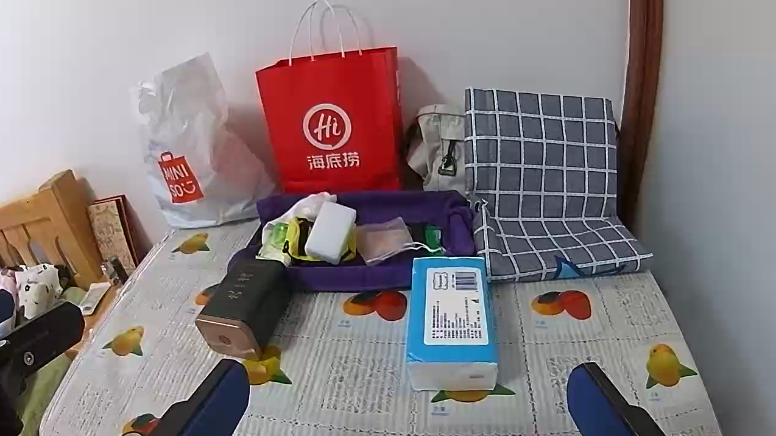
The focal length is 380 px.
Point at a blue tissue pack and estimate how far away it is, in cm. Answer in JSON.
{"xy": [453, 354], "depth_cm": 35.2}
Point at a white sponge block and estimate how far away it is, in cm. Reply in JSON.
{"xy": [334, 222], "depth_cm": 52.3}
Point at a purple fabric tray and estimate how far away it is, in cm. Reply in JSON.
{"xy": [443, 208], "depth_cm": 63.7}
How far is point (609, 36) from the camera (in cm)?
58.2
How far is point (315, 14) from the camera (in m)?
0.59
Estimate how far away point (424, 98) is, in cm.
69.4
